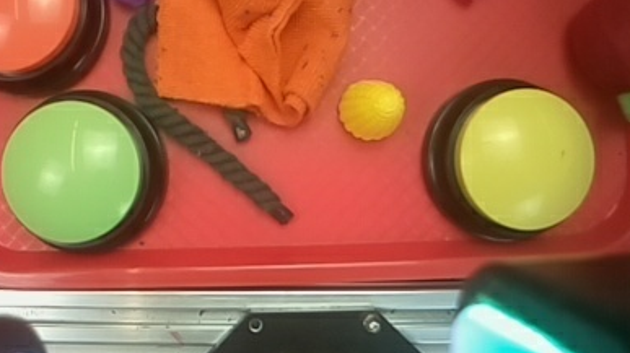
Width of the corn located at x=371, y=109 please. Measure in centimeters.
3.4 centimeters
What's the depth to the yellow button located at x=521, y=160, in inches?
10.3 inches
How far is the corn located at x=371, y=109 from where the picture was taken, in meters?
0.274 meters
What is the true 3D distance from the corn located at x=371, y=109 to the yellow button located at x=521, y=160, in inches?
3.0 inches
